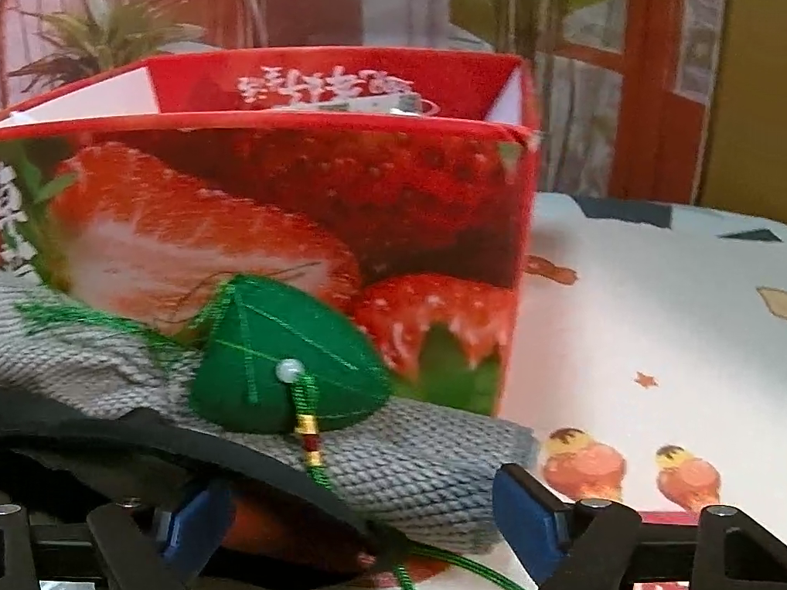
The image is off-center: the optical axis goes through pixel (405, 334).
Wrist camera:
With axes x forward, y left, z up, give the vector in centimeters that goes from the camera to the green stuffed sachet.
20.1, 3.9, 0.5

